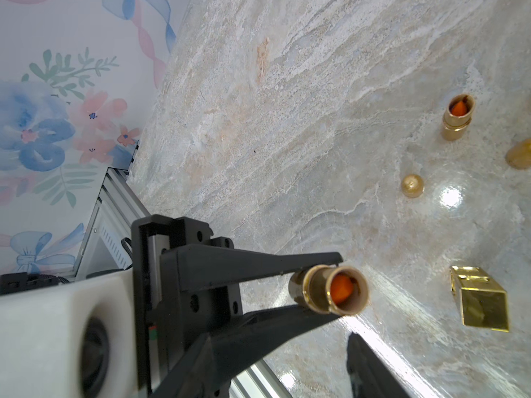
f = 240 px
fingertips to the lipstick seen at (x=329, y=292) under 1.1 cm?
no
